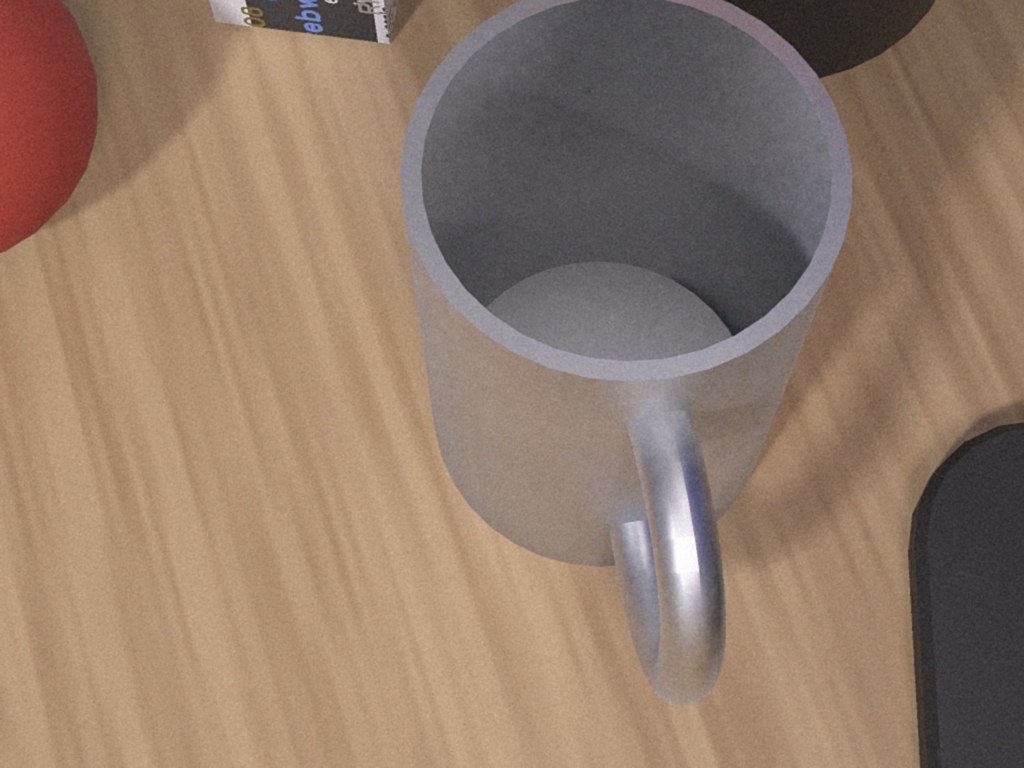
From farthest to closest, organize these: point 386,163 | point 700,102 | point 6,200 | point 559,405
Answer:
point 386,163 > point 6,200 > point 700,102 > point 559,405

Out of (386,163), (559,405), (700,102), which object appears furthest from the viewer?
(386,163)

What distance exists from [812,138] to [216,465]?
0.462 feet

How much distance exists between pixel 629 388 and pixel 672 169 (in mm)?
78

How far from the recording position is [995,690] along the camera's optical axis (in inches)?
12.28

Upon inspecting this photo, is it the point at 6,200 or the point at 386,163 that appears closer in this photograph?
the point at 6,200

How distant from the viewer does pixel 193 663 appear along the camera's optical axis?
325 mm

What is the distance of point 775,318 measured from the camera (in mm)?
242

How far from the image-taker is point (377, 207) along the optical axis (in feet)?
1.178

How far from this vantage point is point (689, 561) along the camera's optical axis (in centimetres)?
24.5

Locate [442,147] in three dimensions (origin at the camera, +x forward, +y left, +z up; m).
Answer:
(0.268, 0.011, 0.037)

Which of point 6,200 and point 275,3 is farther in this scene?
point 275,3

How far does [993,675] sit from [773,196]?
0.323 ft

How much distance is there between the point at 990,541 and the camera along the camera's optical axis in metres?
0.322

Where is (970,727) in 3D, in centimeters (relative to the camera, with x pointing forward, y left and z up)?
(30.9, -8.2, -6.2)

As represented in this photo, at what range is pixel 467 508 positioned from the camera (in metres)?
0.335

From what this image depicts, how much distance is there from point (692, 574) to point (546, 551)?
0.084 meters

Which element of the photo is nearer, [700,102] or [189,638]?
[700,102]

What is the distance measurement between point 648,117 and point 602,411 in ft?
0.218

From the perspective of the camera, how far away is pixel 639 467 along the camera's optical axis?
251mm

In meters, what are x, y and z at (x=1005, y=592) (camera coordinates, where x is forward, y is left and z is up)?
(0.318, -0.091, -0.038)

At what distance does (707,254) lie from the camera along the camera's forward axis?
328mm
